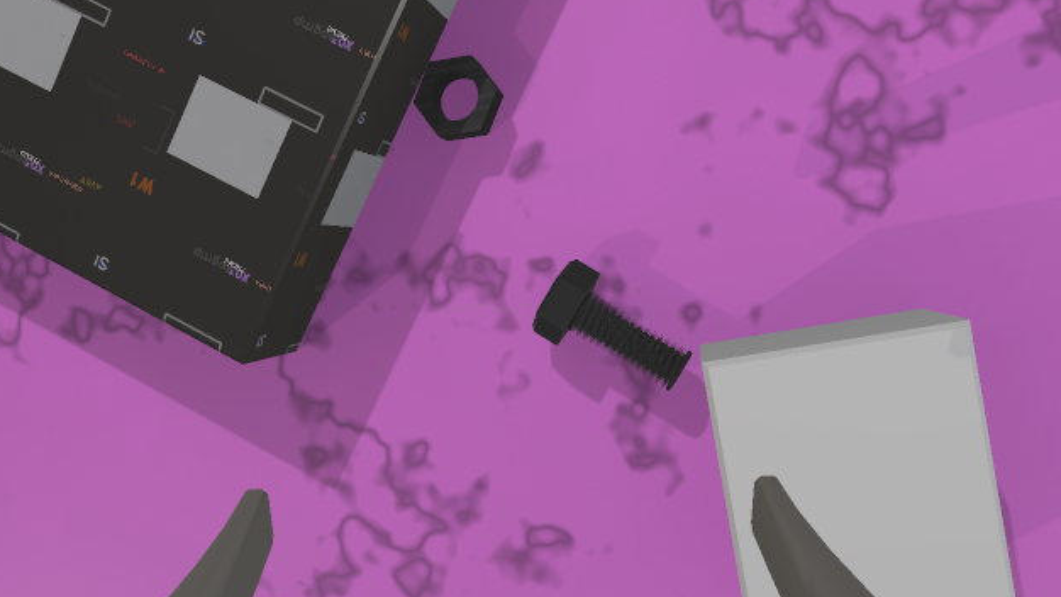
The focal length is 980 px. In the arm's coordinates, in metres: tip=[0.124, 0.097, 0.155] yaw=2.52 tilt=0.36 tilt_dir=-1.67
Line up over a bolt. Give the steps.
Bolt: pixel (604, 324)
Going straight down, the gripper lands at: (576, 418)
Gap right in the picture ≈ 0.008 m
Gap up in the picture ≈ 0.022 m
Picture right, in the arm's axes = (cos(yaw), sin(yaw)) = (cos(2.52), sin(2.52)) = (-0.813, 0.582)
Picture up, in the arm's axes = (-sin(yaw), cos(yaw)) = (-0.582, -0.813)
Move = gap right · picture right + gap up · picture up = 0.008 · (-0.813, 0.582) + 0.022 · (-0.582, -0.813) = (-0.019, -0.013) m
New position = tip + move = (0.124, 0.097) + (-0.019, -0.013) = (0.105, 0.084) m
Length of the move = √((-0.019)² + (-0.013)²) = 0.023 m
Lined up already (within 0.02 m)? 0.023 ≥ 0.02, so no
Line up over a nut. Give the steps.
Nut: pixel (436, 89)
Going straight down, the gripper lands at: (576, 418)
Gap right in the picture ≈ -0.029 m
Gap up in the picture ≈ 0.073 m
Picture right, in the arm's axes = (cos(yaw), sin(yaw)) = (cos(2.52), sin(2.52)) = (-0.813, 0.582)
Picture up, in the arm's axes = (-sin(yaw), cos(yaw)) = (-0.582, -0.813)
Move = gap right · picture right + gap up · picture up = -0.029 · (-0.813, 0.582) + 0.073 · (-0.582, -0.813) = (-0.019, -0.076) m
New position = tip + move = (0.124, 0.097) + (-0.019, -0.076) = (0.105, 0.021) m
Length of the move = √((-0.019)² + (-0.076)²) = 0.078 m
Lined up already (within 0.02 m)? 0.078 ≥ 0.02, so no
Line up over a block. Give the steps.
Block: pixel (868, 468)
Going straight down, the gripper lands at: (576, 418)
Gap right in the picture ≈ 0.056 m
Gap up in the picture ≈ -0.002 m
Picture right, in the arm's axes = (cos(yaw), sin(yaw)) = (cos(2.52), sin(2.52)) = (-0.813, 0.582)
Picture up, in the arm's axes = (-sin(yaw), cos(yaw)) = (-0.582, -0.813)
Move = gap right · picture right + gap up · picture up = 0.056 · (-0.813, 0.582) + (-0.002) · (-0.582, -0.813) = (-0.044, 0.034) m
New position = tip + move = (0.124, 0.097) + (-0.044, 0.034) = (0.080, 0.131) m
Length of the move = √((-0.044)² + 0.034²) = 0.056 m
Lined up already (within 0.02 m)? 0.056 ≥ 0.02, so no
